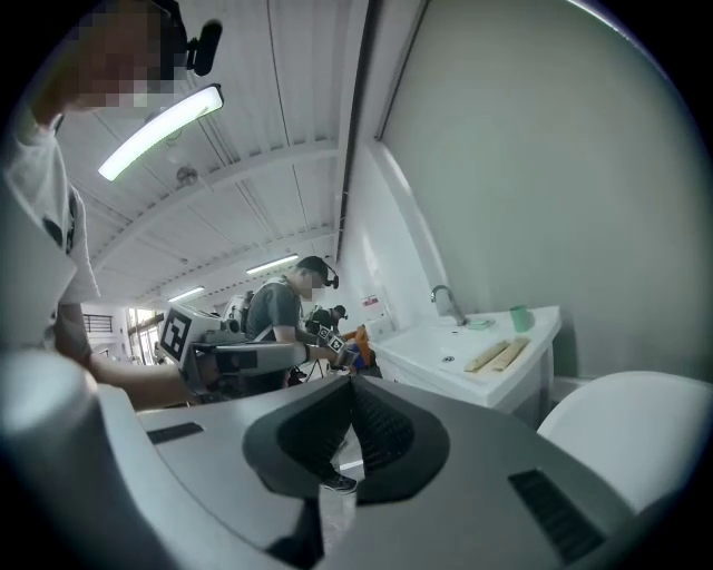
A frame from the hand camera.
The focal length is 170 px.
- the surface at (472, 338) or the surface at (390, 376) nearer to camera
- the surface at (472, 338)
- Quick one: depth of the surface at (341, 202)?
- 2.54 meters
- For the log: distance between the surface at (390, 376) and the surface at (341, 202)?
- 2.56 meters
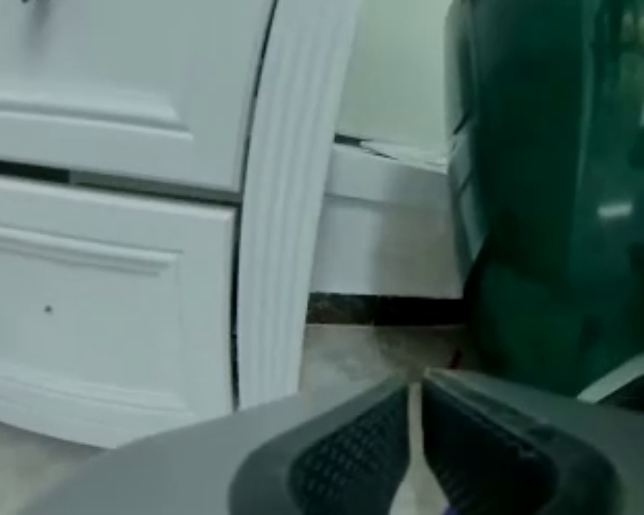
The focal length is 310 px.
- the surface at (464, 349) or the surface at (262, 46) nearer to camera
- the surface at (262, 46)
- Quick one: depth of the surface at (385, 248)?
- 0.74 meters
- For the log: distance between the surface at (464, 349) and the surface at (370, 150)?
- 0.57 meters
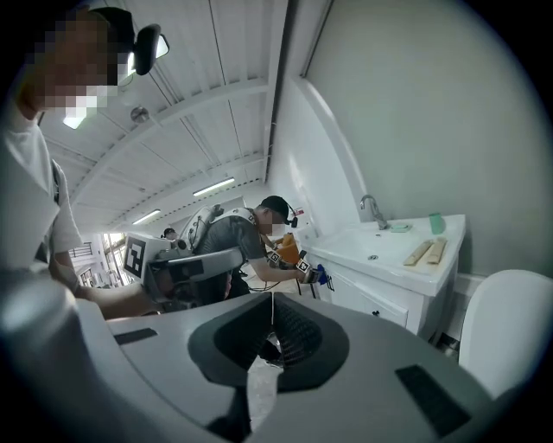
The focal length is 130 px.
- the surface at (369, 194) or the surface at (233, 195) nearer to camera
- the surface at (369, 194)
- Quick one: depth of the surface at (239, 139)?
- 2.40 meters
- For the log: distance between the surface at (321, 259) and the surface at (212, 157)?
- 3.06 meters
